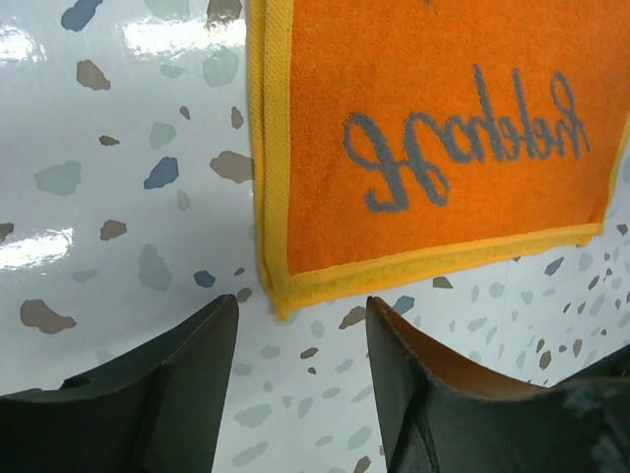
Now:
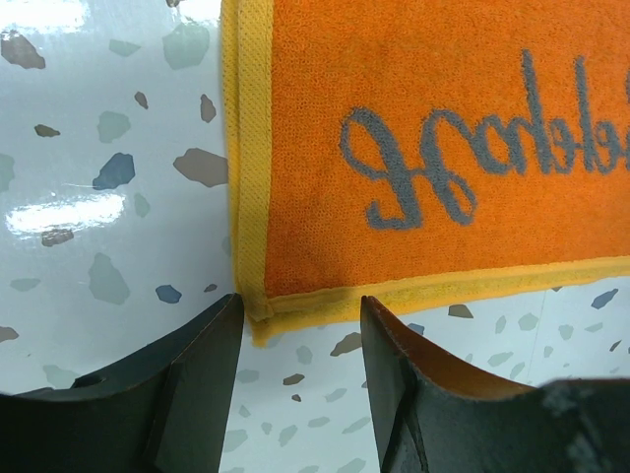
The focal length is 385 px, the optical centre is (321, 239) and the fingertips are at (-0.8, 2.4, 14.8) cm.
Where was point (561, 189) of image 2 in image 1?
[512, 173]
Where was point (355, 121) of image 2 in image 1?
[354, 123]
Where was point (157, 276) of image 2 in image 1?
[194, 263]
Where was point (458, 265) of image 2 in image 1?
[438, 240]
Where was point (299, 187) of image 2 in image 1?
[313, 179]
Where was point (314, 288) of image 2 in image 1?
[327, 265]
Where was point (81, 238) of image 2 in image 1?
[132, 232]
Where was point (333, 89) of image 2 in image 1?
[336, 98]
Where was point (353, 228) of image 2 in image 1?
[356, 211]
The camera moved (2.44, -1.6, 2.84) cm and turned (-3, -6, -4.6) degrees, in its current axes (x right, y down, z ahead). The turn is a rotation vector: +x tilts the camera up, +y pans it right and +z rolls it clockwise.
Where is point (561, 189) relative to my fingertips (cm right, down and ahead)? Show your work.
Match in image 1: (512, 173)
Lens distortion: small
Without the rotation = (512, 173) rotated by (3, 6, 4.6) degrees = (573, 166)
Shift in y = 166 - 189 = -23 px
Pixels from centre = 166 - 239 = -73 px
Depth = (focal length × move down - pixels from centre × move ahead) / shift = (385 × (-1.6) - (-73) × 2.84) / (-23) = (-616 - (-207.32)) / (-23) = -408.68 / (-23) = 17.8 cm
Right of the camera = (x - centre x) × depth / focal length = (561 - 321) × 17.8 / 385 = 11.1 cm
Down from the camera = (y - centre y) × depth / focal length = (189 - 239) × 17.8 / 385 = -2.3 cm
Offset = (right, down, depth) - fingertips = (11.1, -2.3, 17.8) - (-0.8, 2.4, 14.8) = (11.9, -4.7, 3.0) cm
Would closing now pinch that exact spot? no
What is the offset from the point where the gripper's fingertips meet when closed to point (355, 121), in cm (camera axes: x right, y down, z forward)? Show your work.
Match in image 1: (354, 123)
Lens distortion: small
Without the rotation = (354, 123) rotated by (3, 6, 4.6) degrees = (406, 103)
Shift in x = 406 - 355 = 51 px
Pixels from centre = 406 - 321 = 85 px
Depth = (focal length × move right - pixels from centre × move ahead) / shift = (385 × 2.44 - 85 × 2.84) / 51 = (939.4 - 241.4) / 51 = 698 / 51 = 13.7 cm
Right of the camera = (x - centre x) × depth / focal length = (355 - 321) × 13.7 / 385 = 1.2 cm
Down from the camera = (y - centre y) × depth / focal length = (121 - 239) × 13.7 / 385 = -4.2 cm
Offset = (right, down, depth) - fingertips = (1.2, -4.2, 13.7) - (-0.8, 2.4, 14.8) = (2.0, -6.6, -1.1) cm
Would closing now pinch that exact spot? no
